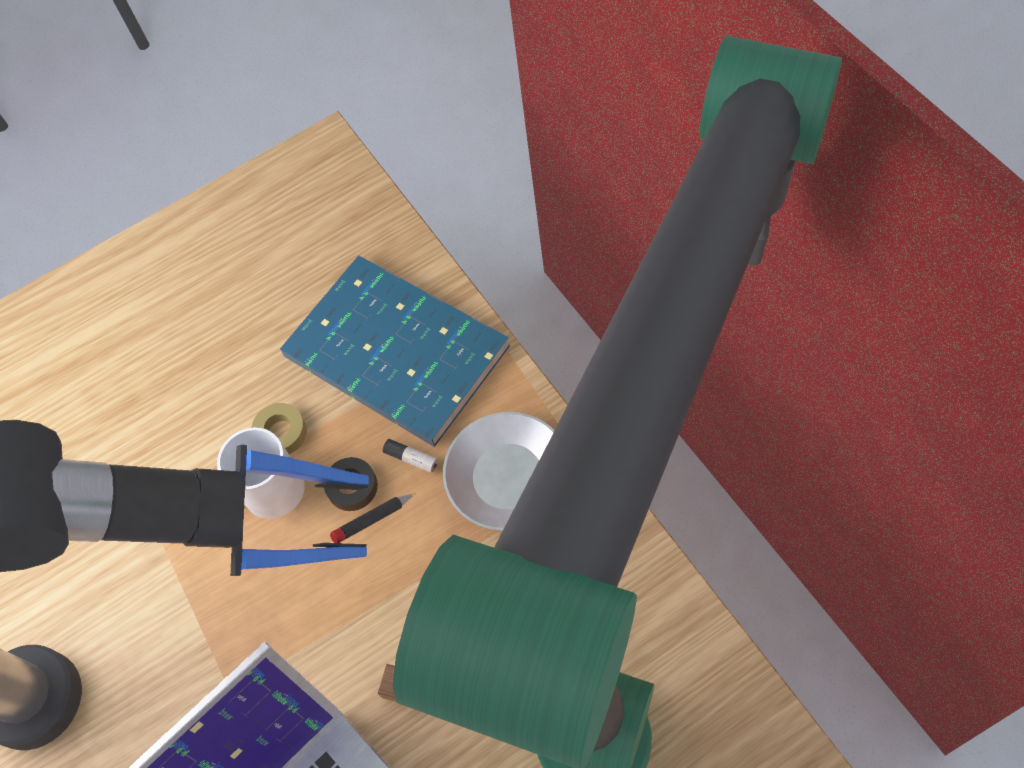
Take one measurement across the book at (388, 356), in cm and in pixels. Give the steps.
True size ≈ 16.4 cm
Edges: (361, 402), (427, 293)
Apparent size = √((427 - 361)² + (402 - 293)²) = 127 px
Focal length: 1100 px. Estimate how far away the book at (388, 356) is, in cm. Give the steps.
Depth = focal length × true size / apparent size = 1100 × 16.4 / 127 = 142.0 cm
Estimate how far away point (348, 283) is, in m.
1.400
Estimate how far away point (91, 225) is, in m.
2.419
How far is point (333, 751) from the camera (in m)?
1.146
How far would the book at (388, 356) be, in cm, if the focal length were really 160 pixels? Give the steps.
Depth = focal length × true size / apparent size = 160 × 16.4 / 127 = 20.7 cm
